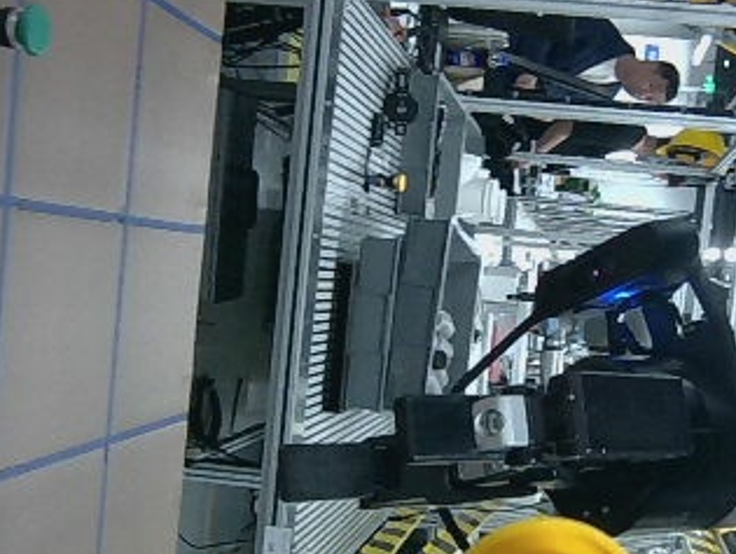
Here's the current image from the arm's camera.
Q: Compare the depth of pixel (33,492) and pixel (695,501). Which is farther?
[A] pixel (33,492) [B] pixel (695,501)
A: [A] pixel (33,492)
Q: Depth to pixel (47,330), please.
[A] 104.8 centimeters [B] 193.7 centimeters
A: [A] 104.8 centimeters
Q: Can you tell how much farther the camera is from pixel (117,515) than from pixel (59,230)?
[A] 17.3 centimeters [B] 6.8 centimeters [C] 10.9 centimeters [D] 27.7 centimeters
A: [A] 17.3 centimeters
Q: Guess how far pixel (148,106) is from the lens.
[A] 68.2 centimeters [B] 122.4 centimeters
A: [B] 122.4 centimeters
Q: If you stretched a string from pixel (695,501) straight to pixel (117,515), how long would it be?
[A] 62.8 centimeters [B] 94.3 centimeters
A: [B] 94.3 centimeters
Q: Find the depth of pixel (110,225).
[A] 82.2 centimeters [B] 164.6 centimeters [C] 232.8 centimeters [D] 116.3 centimeters
A: [D] 116.3 centimeters
